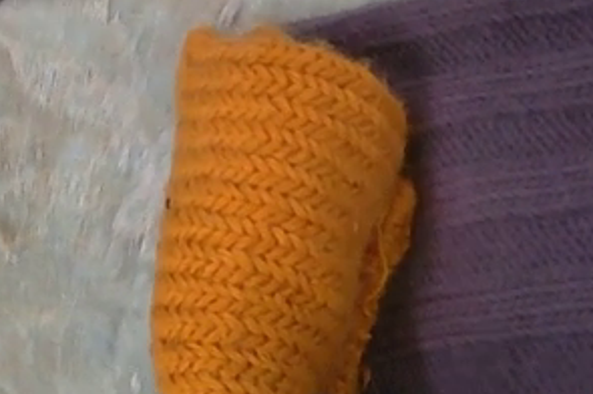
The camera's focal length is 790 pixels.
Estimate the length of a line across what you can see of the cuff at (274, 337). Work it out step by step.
Physical span ~ 2.5 cm
Endpoints: (152, 324), (363, 348)
Apparent span = sqrt((363 - 152)**2 + (348 - 324)**2) = 212 px
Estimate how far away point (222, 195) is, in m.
0.085
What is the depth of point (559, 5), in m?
0.100
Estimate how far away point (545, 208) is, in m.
0.094
